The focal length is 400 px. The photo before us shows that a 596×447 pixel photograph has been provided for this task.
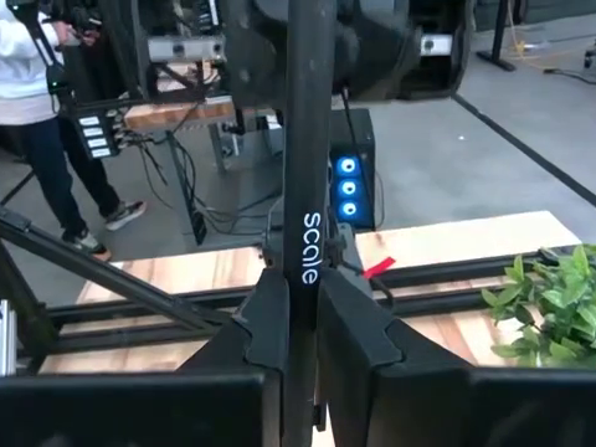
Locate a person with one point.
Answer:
(0, 62)

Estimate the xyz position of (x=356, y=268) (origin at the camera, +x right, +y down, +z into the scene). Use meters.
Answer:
(0.076, 0.059, 0.540)

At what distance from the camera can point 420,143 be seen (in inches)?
114.01

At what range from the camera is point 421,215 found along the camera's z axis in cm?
217.7

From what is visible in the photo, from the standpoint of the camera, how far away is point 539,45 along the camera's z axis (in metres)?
4.255

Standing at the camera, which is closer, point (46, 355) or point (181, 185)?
point (46, 355)

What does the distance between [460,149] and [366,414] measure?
115.08 inches

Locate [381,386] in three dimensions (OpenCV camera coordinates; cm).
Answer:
(1.2, 2.4, 6.2)

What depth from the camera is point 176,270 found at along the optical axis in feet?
2.118

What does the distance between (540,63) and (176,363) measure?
4482 millimetres

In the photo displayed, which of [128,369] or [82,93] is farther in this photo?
[82,93]

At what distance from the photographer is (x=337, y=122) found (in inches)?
78.21

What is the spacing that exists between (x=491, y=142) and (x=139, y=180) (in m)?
2.432

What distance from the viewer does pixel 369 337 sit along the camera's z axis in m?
0.071

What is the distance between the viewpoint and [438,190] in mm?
2352

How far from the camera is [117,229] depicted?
234.7 cm

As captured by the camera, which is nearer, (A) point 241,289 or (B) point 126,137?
(A) point 241,289

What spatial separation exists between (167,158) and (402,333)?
61.30 inches
